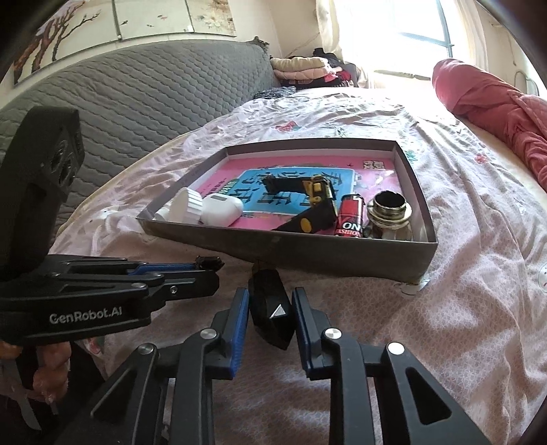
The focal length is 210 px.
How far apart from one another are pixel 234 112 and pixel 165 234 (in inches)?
27.79

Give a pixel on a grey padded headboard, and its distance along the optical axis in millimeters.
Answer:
(154, 92), 615 millimeters

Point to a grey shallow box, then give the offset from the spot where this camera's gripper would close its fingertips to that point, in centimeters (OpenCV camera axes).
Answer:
(308, 255), offset (2.5, -2.5, 1.6)

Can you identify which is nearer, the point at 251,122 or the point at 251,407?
the point at 251,407

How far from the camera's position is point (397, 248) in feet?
0.371

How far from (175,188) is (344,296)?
26.5 centimetres

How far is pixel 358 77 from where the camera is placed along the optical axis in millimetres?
1789

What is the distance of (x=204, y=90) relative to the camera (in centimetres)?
85.4

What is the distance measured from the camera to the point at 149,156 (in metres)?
0.593

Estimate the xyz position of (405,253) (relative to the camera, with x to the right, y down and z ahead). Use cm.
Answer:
(8.5, 0.9, 11.3)

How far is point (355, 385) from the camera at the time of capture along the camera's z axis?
49 millimetres

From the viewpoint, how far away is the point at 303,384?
0.091m

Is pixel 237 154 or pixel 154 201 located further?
pixel 237 154

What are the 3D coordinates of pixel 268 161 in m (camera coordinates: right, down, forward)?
(-0.005, -0.131, 0.334)

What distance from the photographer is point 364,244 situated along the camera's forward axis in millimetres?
121

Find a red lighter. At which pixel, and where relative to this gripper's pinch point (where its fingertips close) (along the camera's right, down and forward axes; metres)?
[350, 216], offset (0.066, -0.056, 0.039)

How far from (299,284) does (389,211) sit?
0.085 metres

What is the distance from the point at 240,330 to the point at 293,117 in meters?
0.626

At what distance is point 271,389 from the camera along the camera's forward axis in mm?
95

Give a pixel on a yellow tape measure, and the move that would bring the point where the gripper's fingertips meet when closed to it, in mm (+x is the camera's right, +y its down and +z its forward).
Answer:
[318,197], offset (34, -68, 25)

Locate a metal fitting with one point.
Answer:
(390, 214)
